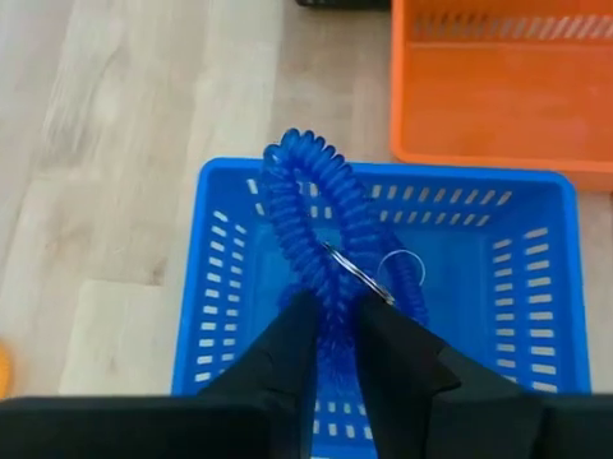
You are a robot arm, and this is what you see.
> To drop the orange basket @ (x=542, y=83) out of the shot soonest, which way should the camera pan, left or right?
left
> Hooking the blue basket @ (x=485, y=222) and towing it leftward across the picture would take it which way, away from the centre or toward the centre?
toward the centre
